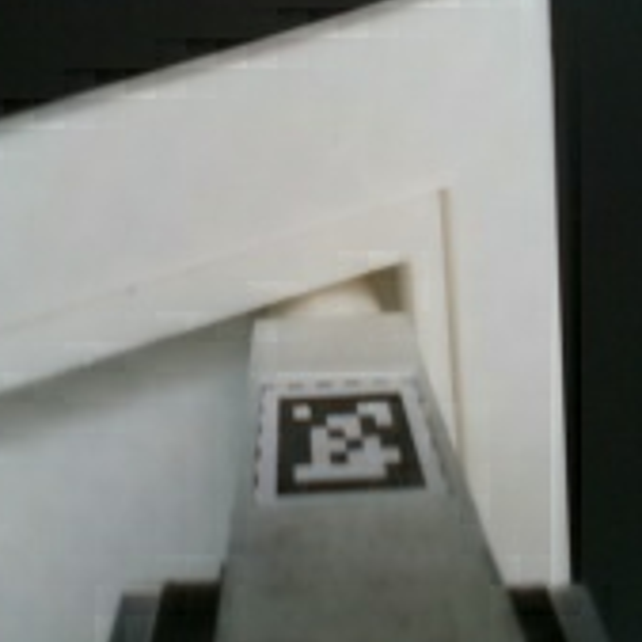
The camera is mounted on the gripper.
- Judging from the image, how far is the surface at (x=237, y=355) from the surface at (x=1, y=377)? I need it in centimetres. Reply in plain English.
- My estimate is 5.0 cm.
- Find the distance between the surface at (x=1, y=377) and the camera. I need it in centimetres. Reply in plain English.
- It's roughly 12.1 cm from the lens.
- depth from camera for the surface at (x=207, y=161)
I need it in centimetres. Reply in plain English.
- Looks like 11.5 cm.
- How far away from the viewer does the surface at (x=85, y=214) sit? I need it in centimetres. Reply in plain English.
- 11.6 cm or so.
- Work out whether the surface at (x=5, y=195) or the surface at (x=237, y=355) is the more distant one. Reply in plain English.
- I'd go with the surface at (x=237, y=355).
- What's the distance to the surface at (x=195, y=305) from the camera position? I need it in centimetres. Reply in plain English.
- Looks like 11.9 cm.
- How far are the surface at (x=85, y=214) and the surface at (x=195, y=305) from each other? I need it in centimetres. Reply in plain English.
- Looks like 2.3 cm.
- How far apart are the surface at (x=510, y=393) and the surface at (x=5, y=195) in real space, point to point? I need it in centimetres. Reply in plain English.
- It comes to 10.3 cm.
